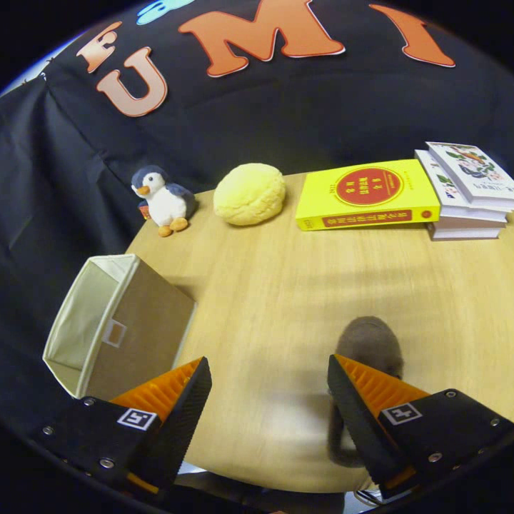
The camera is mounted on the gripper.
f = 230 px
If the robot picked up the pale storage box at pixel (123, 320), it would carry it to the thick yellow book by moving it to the right in the frame.
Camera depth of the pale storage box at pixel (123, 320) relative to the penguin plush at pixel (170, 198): closer.
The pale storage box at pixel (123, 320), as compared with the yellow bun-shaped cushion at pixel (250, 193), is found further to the left in the image.
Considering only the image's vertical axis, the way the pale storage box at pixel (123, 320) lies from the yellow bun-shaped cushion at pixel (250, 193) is down.
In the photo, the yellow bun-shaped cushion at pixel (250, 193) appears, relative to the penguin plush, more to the right.
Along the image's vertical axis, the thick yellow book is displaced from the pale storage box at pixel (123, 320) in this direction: up.
